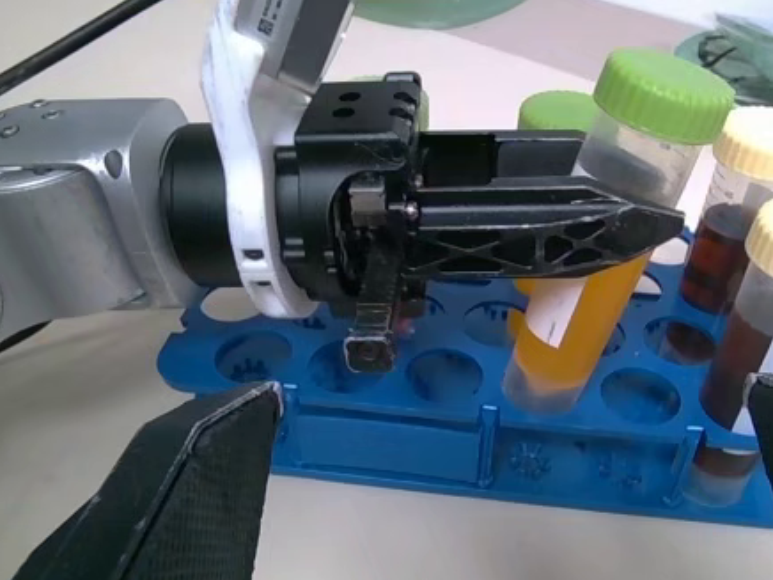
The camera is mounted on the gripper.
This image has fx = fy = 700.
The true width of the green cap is 3.3 centimeters.
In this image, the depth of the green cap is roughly 16.9 centimeters.
